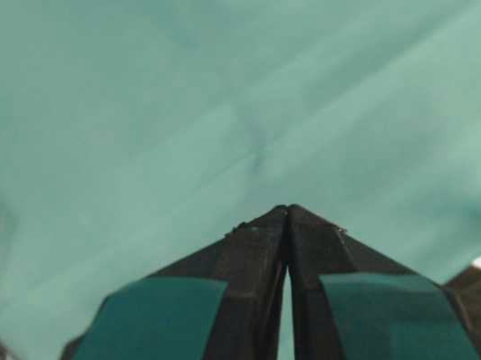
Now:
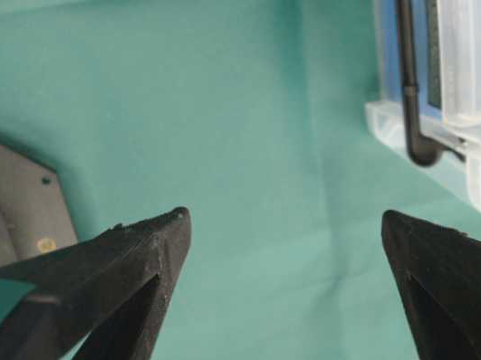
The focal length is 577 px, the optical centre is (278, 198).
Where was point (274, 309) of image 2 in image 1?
[207, 196]
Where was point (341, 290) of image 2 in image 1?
[268, 157]
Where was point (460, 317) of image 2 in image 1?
on the gripper
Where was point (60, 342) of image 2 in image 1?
on the gripper
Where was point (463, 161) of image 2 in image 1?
out of view
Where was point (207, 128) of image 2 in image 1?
[61, 23]
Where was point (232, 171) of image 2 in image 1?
[105, 62]
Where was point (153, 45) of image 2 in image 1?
out of view
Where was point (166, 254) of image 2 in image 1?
on the gripper
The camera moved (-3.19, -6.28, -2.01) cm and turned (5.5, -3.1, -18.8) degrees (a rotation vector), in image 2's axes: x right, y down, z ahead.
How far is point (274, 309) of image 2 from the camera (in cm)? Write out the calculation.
Same point in image 1: (207, 196)
Lens distortion: small
Corrected for the turn = (207, 196) rotated by (-5.5, 3.1, 18.8) degrees = (233, 233)
Parallax in y = 233 − 309 = -76 px
Pixels from centre = 233 − 198 = 35 px
Depth = (focal length × move down − pixels from centre × move ahead) ÷ parallax = (577 × (-6.28) − 35 × (-2.01)) ÷ (-76) = (-3623.56 − (-70.35)) ÷ (-76) = -3553.21 ÷ (-76) = 46.8 cm
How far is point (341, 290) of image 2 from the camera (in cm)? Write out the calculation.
Same point in image 1: (268, 157)
Lens distortion: small
Corrected for the turn = (268, 157) rotated by (-5.5, 3.1, 18.8) degrees = (303, 216)
Parallax in y = 216 − 290 = -74 px
Pixels from centre = 216 − 198 = 18 px
Depth = (focal length × move down − pixels from centre × move ahead) ÷ parallax = (577 × (-6.28) − 18 × (-2.01)) ÷ (-74) = (-3623.56 − (-36.18)) ÷ (-74) = -3587.38 ÷ (-74) = 48.5 cm
